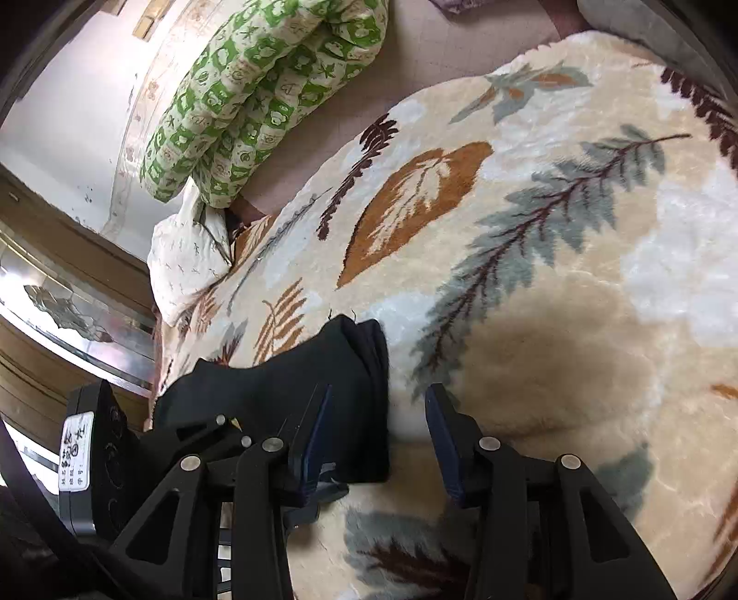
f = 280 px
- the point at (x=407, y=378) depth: 154 millimeters.
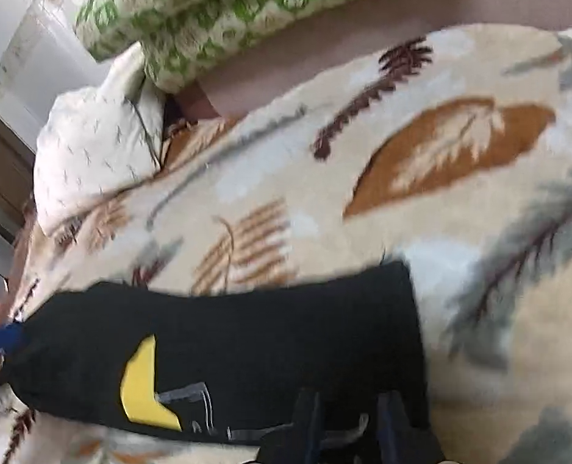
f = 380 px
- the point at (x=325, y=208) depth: 270 millimeters.
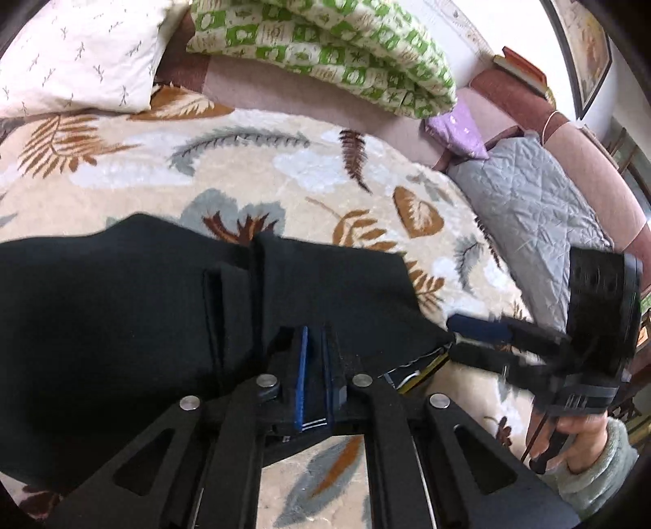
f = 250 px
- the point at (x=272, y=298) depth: 130 millimeters.
